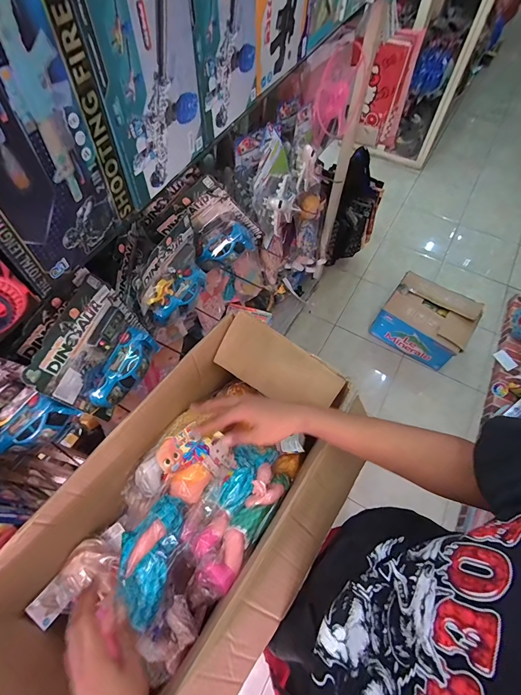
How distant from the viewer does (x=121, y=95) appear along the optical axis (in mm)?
376

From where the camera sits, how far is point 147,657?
522 millimetres

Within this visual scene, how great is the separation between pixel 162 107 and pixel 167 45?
64 mm

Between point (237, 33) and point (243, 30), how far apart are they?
0.069 feet

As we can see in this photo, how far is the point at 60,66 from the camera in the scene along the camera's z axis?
0.30 m

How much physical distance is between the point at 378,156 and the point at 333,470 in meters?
2.44

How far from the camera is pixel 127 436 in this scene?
590 mm

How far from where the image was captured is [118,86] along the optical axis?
36.9 cm

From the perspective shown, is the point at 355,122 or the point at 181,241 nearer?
the point at 181,241

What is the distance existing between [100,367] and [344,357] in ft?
4.62

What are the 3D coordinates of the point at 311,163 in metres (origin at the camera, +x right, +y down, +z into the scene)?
(0.145, -0.520, 0.943)

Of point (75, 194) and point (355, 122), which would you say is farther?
point (355, 122)

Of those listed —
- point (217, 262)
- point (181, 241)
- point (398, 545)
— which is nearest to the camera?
point (398, 545)

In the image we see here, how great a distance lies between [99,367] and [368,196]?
59.25 inches

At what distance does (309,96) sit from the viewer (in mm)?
966

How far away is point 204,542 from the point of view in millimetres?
565

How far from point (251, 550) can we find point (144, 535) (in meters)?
0.19

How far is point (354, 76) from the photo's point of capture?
3.448 feet

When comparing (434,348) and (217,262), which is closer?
(217,262)

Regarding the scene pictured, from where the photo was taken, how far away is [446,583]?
0.933 ft

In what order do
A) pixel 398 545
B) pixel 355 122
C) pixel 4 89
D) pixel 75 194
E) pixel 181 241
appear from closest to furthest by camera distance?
pixel 4 89 < pixel 75 194 < pixel 398 545 < pixel 181 241 < pixel 355 122

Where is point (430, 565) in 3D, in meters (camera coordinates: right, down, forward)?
(0.162, 0.206, 0.317)

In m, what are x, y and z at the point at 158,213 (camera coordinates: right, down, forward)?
(-0.216, -0.286, 0.710)
